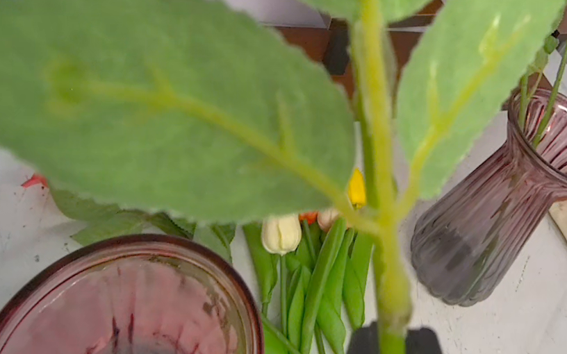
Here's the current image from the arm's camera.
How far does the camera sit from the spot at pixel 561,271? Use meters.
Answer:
0.531
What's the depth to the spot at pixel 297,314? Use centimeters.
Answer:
44.0
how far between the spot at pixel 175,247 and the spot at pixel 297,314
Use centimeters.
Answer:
22.5
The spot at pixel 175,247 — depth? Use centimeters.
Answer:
23.9
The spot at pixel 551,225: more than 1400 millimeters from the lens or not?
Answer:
no
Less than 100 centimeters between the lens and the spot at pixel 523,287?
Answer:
yes
